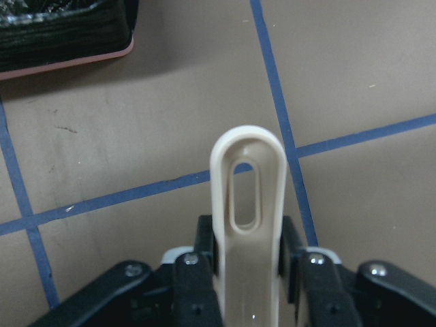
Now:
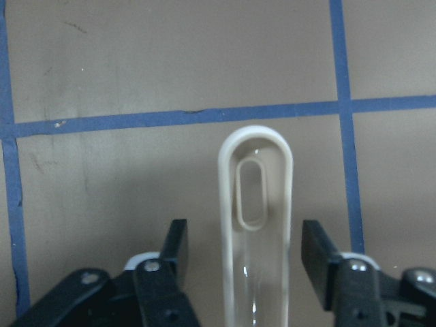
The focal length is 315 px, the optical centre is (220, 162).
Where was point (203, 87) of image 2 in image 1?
[177, 159]
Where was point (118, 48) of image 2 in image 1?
[104, 140]
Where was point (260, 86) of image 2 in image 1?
hidden
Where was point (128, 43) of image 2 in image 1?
[111, 135]
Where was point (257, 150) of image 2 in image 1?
moved
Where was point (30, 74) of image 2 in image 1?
[38, 173]
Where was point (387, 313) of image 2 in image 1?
on the gripper
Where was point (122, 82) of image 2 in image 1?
[113, 167]
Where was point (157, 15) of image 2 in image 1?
[130, 107]
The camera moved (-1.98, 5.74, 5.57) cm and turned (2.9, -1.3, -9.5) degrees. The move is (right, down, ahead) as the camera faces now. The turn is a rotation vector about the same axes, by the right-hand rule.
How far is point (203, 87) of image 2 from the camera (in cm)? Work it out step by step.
In image 1: (177, 159)
Lens distortion: small
With the camera's turn undone = (177, 159) rotated by (-2.9, 1.3, 9.5) degrees = (184, 168)
Disparity in y = 168 − 87 = 81 px
Pixels from centre = 168 − 162 = 6 px
Depth = (focal length × move down − pixels from centre × move ahead) / disparity = (315 × 5.74 − 6 × 5.57) / 81 = (1808.1 − 33.42) / 81 = 1774.68 / 81 = 21.9 cm
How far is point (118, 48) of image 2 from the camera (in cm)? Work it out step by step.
In image 1: (104, 140)
Lens distortion: small
With the camera's turn undone = (104, 140) rotated by (-2.9, 1.3, 9.5) degrees = (116, 138)
Disparity in y = 138 − 48 = 90 px
Pixels from centre = 138 − 162 = -24 px
Depth = (focal length × move down − pixels from centre × move ahead) / disparity = (315 × 5.74 − (-24) × 5.57) / 90 = (1808.1 − (-133.68)) / 90 = 1941.78 / 90 = 21.6 cm
